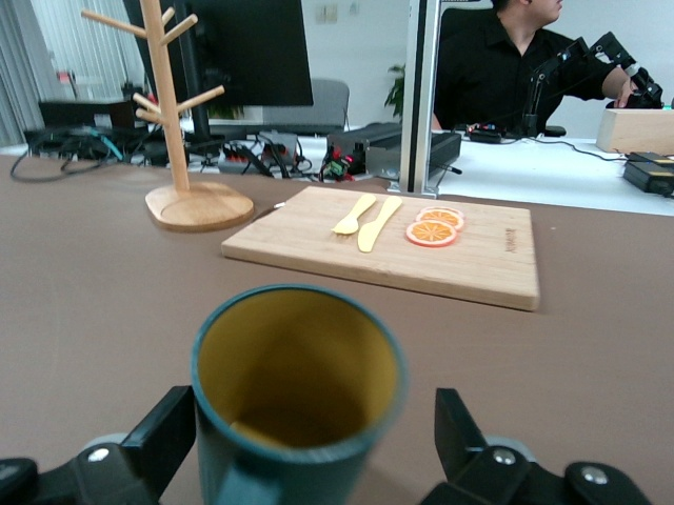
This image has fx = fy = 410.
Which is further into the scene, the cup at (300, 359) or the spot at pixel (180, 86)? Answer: The spot at pixel (180, 86), by depth.
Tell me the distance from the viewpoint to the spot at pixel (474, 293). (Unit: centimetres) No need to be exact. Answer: 37 centimetres or so.
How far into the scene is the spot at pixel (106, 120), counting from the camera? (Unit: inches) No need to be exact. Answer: Somewhere near 41 inches.
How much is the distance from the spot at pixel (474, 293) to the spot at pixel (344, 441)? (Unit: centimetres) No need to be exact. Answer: About 21 centimetres.
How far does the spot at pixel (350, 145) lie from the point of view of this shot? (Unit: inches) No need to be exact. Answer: Approximately 35 inches.
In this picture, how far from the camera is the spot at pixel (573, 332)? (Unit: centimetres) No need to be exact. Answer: It's 33 centimetres away.
